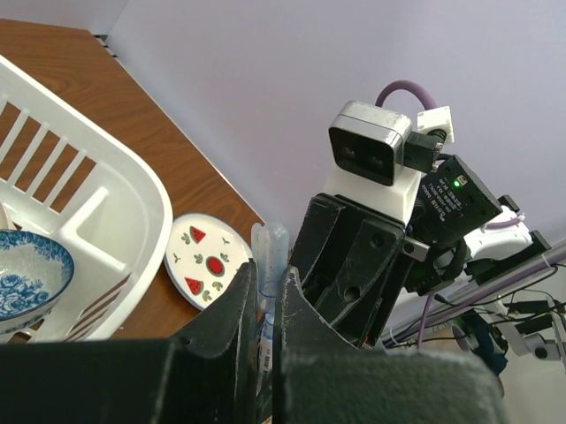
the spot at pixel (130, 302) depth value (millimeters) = 291
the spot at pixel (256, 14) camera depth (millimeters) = 733
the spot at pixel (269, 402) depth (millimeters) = 165
